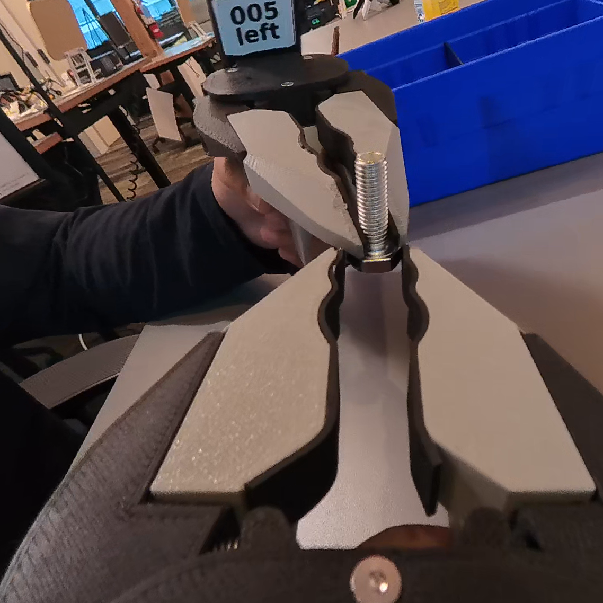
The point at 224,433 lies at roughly 7.6 cm from the camera.
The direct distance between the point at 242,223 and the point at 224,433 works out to 23.6 cm.
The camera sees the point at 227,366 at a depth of 8.9 cm.
